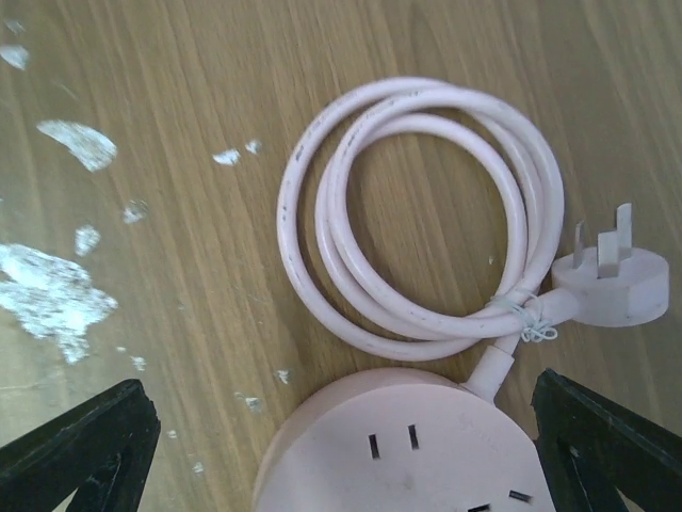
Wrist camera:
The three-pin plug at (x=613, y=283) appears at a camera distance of 14.0 centimetres.
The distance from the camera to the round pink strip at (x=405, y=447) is 12.7 centimetres.
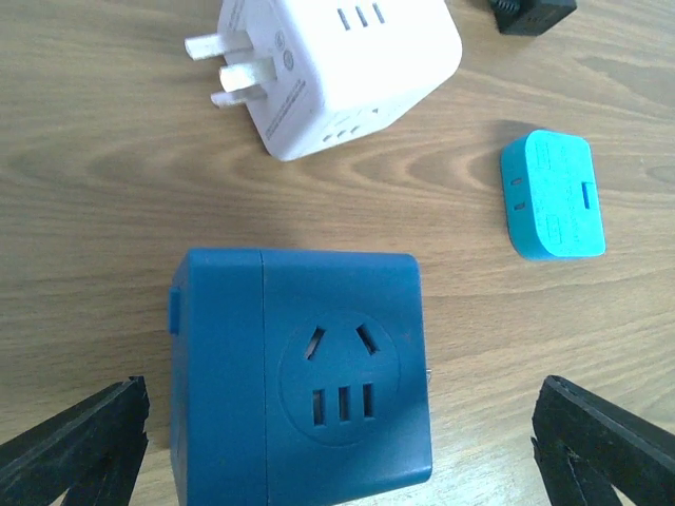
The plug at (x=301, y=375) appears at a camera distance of 9.1 centimetres.
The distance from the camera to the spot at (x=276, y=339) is 9.0 centimetres.
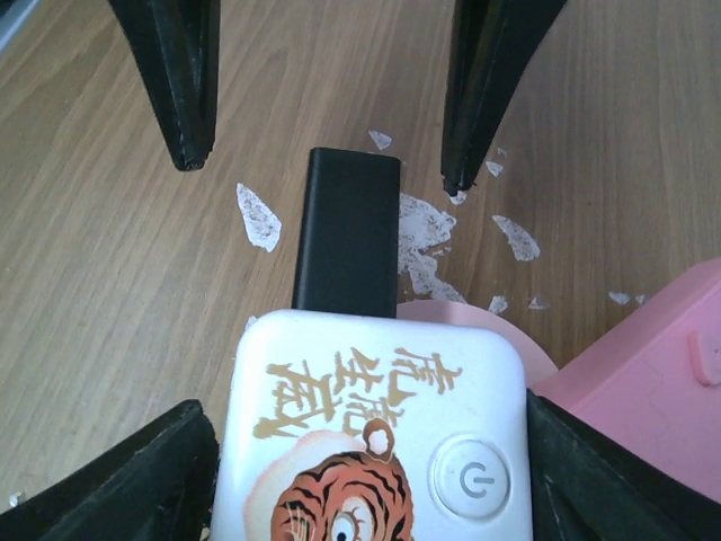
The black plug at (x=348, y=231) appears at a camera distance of 10.9 centimetres.
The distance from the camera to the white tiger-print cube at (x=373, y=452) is 7.5 centimetres.
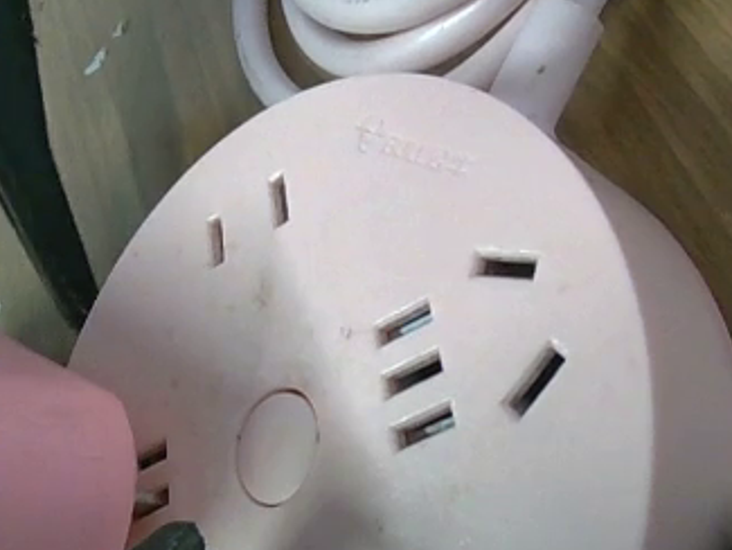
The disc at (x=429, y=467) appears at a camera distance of 9.1 centimetres.
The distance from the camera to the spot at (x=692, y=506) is 8.2 centimetres.
